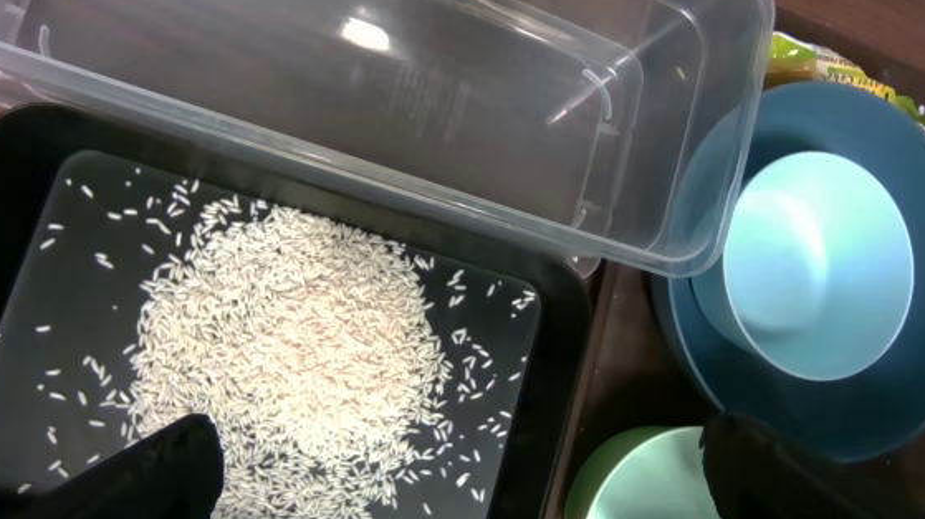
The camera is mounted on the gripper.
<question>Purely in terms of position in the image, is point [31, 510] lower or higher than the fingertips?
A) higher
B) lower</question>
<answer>B)</answer>
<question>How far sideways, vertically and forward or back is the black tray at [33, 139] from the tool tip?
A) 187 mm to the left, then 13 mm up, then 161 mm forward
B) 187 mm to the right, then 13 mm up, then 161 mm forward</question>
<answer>A)</answer>
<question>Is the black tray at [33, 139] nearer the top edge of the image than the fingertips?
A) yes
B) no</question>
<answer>A)</answer>
